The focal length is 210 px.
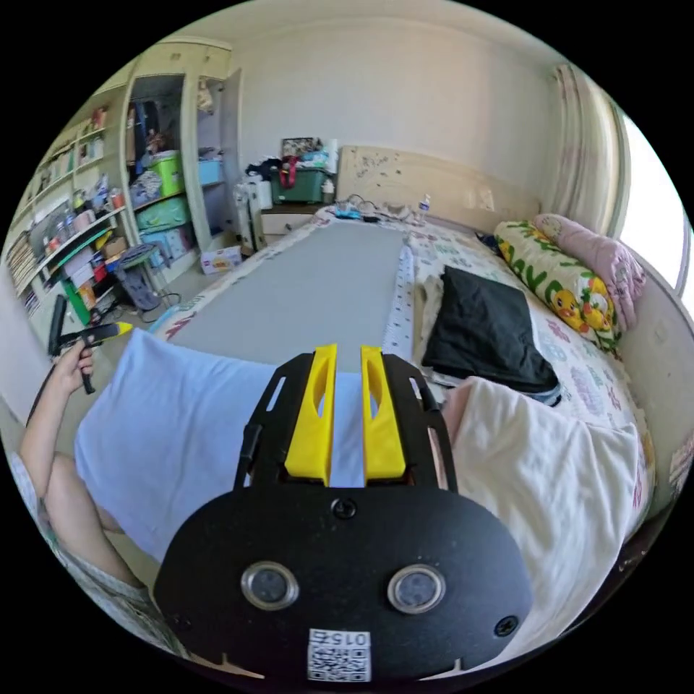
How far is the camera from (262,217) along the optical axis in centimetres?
160.4

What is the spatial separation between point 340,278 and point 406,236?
2.862 ft

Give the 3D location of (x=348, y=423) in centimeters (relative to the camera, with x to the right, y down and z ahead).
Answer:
(-0.4, 10.6, 31.7)

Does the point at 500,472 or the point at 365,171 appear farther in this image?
the point at 365,171

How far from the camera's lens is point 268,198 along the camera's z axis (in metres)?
1.67

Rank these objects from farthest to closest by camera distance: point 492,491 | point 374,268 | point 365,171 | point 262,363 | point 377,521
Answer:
point 365,171
point 374,268
point 262,363
point 492,491
point 377,521

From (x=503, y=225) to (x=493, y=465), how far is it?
194.3 cm

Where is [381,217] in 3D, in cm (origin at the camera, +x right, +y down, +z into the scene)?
(25.2, -115.3, 149.1)

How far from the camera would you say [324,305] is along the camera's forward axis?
0.53 meters

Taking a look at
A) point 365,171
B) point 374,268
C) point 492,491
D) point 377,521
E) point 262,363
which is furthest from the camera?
point 365,171

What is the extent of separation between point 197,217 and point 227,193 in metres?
0.67

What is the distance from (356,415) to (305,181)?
2203 millimetres

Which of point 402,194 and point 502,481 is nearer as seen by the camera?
point 502,481

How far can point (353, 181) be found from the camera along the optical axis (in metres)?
1.69

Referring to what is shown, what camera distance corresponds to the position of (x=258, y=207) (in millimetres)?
1625

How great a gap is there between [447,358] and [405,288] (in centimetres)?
34.5

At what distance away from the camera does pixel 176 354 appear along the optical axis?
350 mm

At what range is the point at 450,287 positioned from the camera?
511 mm

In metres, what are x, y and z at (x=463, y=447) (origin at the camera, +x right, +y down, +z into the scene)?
(0.129, 0.103, 0.202)

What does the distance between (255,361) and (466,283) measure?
1.904 feet

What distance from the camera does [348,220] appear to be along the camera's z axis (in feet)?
4.58

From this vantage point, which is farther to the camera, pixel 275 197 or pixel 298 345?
pixel 275 197

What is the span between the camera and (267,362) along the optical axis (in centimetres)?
37.2
